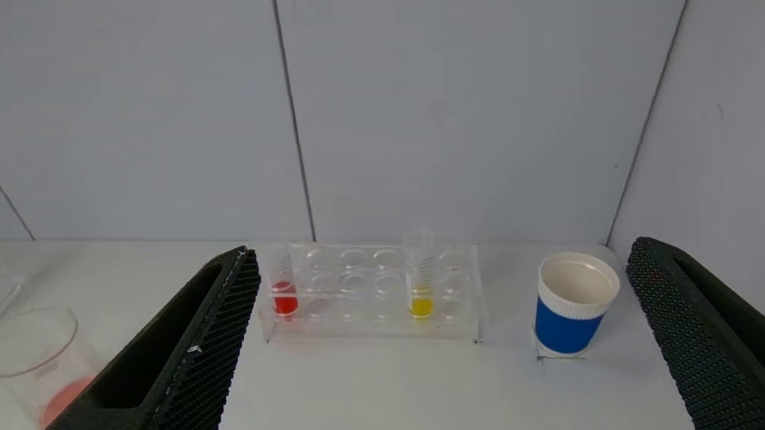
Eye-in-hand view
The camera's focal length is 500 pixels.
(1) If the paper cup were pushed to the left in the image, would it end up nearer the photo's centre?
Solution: yes
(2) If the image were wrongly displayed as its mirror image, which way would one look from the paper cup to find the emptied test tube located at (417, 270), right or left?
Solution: right
